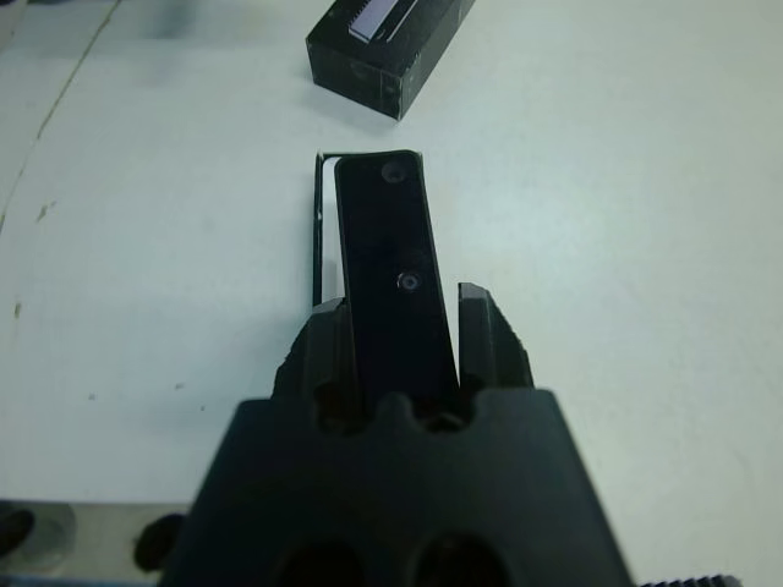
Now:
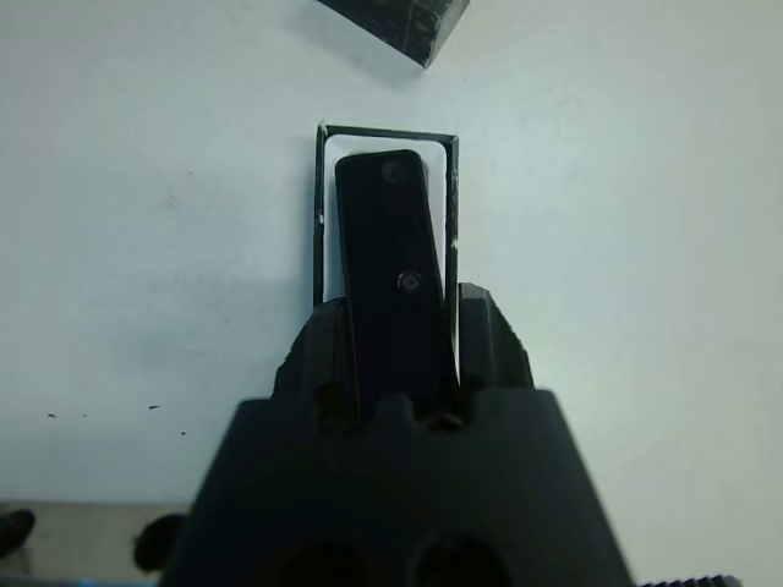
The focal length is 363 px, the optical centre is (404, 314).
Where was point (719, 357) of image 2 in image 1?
[701, 326]
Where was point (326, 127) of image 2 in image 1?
[322, 155]
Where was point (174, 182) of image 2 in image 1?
[208, 212]
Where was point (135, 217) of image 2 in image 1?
[177, 238]
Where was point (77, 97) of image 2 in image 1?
[141, 159]
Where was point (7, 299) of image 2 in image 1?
[68, 304]
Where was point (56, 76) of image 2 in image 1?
[126, 146]
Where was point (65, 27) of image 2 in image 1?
[134, 114]
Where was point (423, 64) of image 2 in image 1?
[396, 118]
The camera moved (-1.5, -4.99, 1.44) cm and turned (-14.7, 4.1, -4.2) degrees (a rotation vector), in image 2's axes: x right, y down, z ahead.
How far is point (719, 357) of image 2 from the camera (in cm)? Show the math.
In image 1: (701, 326)
Lens distortion: small
Corrected for the turn = (701, 326) rotated by (14.7, -4.1, 4.2) degrees = (666, 254)
Parallax in y = 254 - 357 = -103 px
Pixels from centre = 254 - 314 = -60 px
Depth = (focal length * move down - pixels from centre * move ahead) / parallax = (363 * (-4.99) - (-60) * 1.44) / (-103) = (-1811.37 - (-86.4)) / (-103) = -1724.97 / (-103) = 16.7 cm
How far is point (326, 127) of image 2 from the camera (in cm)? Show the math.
In image 1: (322, 155)
Lens distortion: small
Corrected for the turn = (322, 155) rotated by (14.7, -4.1, 4.2) degrees = (295, 14)
Parallax in y = 14 - 127 = -113 px
Pixels from centre = 14 - 314 = -300 px
Depth = (focal length * move down - pixels from centre * move ahead) / parallax = (363 * (-4.99) - (-300) * 1.44) / (-113) = (-1811.37 - (-432)) / (-113) = -1379.37 / (-113) = 12.2 cm
